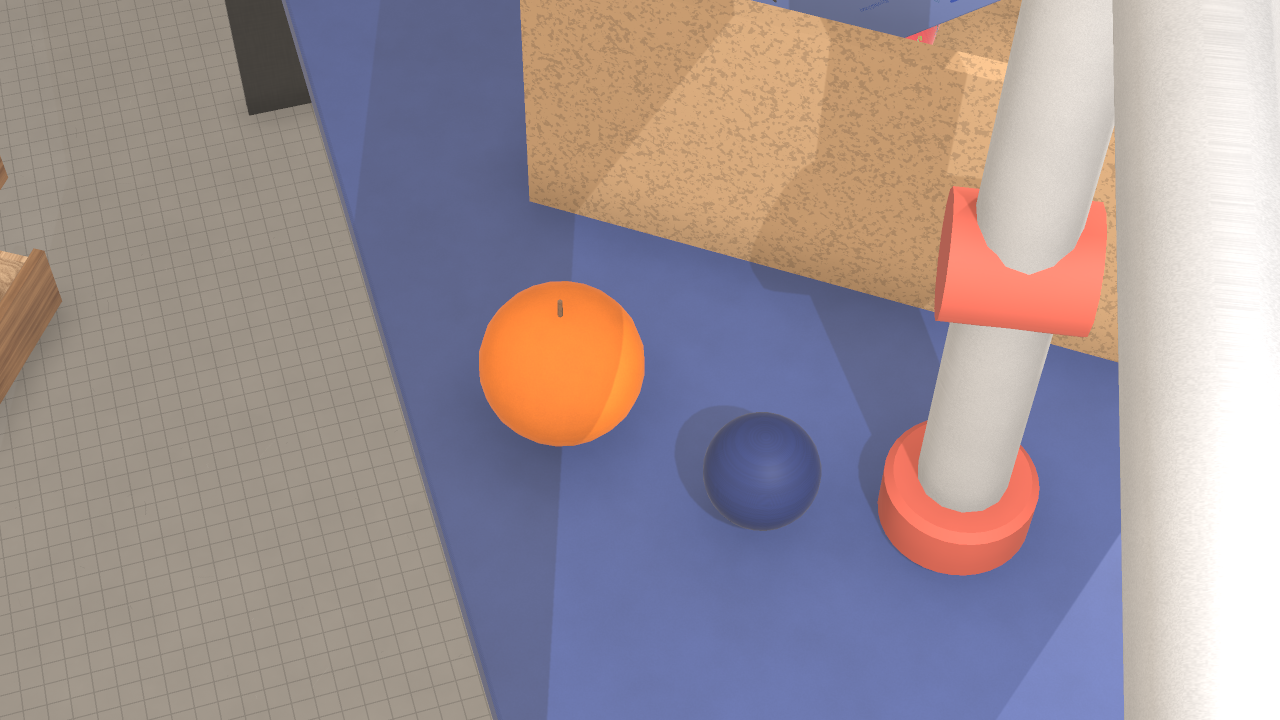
Which of these is closer to the viewer: the spot at 1122,225 or the ball at 762,471? Return JSON. Answer: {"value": "spot at 1122,225"}
The spot at 515,0 is how far from the camera? In cm, please. Return JSON. Answer: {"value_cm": 115.2}
camera to the spot at 260,487 distance pls
In cm, please. Return JSON. Answer: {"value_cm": 185.9}
I need to know: is the spot at 21,234 over 300 cm from the camera? Return JSON. Answer: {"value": false}
Could you check if the spot at 727,623 is closer to the camera than 170 cm? Return JSON. Answer: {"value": true}
Report the point-to-point distance between the spot at 21,234 and the ball at 762,471. In cm, please. Return JSON. Answer: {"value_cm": 139.6}
